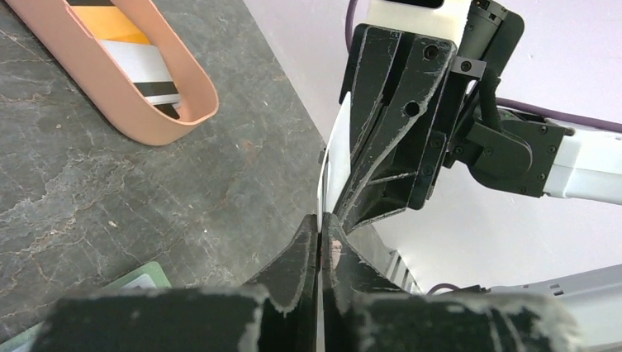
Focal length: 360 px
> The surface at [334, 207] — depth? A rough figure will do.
about 165mm
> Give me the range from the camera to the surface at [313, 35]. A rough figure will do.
about 671mm
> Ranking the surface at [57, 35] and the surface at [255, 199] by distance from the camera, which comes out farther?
the surface at [255, 199]
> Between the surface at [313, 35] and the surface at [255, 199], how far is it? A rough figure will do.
about 408mm
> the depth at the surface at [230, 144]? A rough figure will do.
about 406mm
